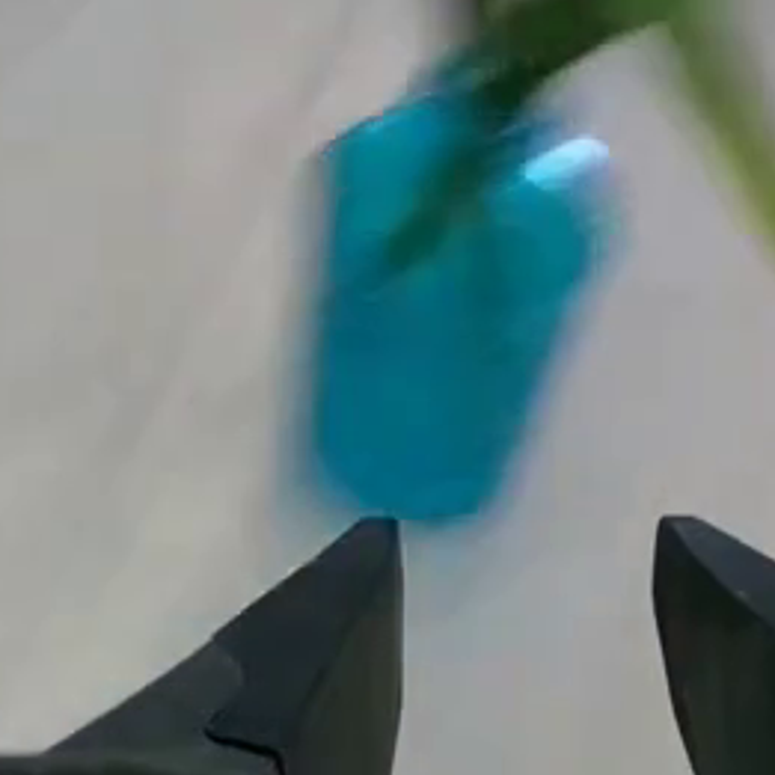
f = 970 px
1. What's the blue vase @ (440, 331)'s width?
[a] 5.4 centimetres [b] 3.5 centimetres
a
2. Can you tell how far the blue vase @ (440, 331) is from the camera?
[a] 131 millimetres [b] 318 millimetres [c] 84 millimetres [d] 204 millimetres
d
